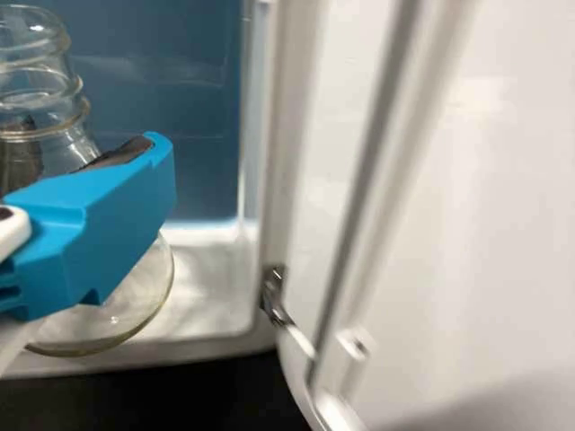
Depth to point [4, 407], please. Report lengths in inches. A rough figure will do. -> The camera is 7in from point [4, 407].
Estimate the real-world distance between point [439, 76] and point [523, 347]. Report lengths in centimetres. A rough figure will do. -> Roughly 8cm.
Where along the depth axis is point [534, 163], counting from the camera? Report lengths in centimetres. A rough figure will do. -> Approximately 9cm.
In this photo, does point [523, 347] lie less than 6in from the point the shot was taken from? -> Yes.
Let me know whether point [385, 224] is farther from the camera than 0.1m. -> Yes.
